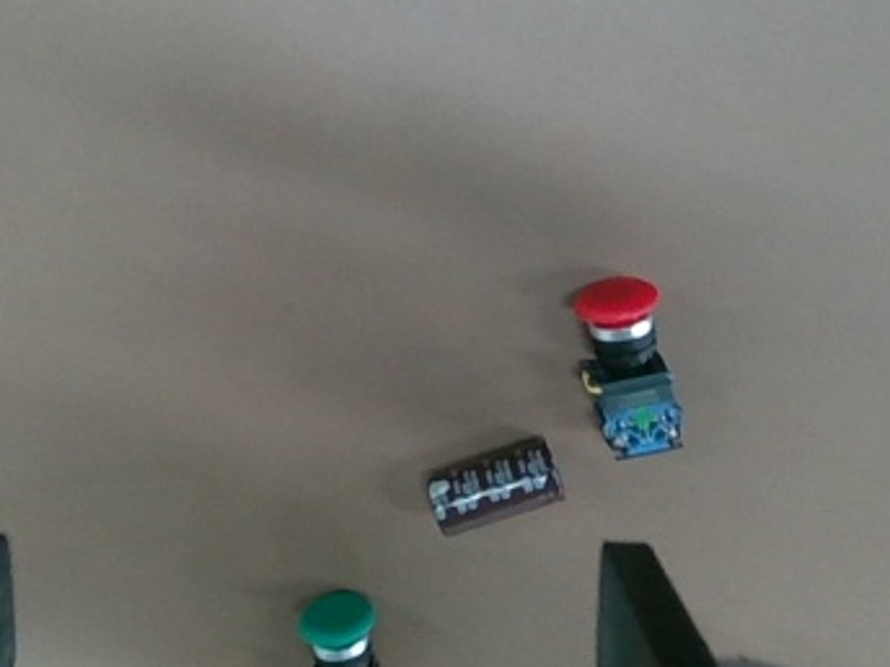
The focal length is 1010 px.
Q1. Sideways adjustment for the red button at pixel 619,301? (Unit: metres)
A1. 0.122 metres right

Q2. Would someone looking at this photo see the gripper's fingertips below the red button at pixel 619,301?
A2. yes

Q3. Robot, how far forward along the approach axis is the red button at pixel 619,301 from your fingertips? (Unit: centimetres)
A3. 29.2 centimetres

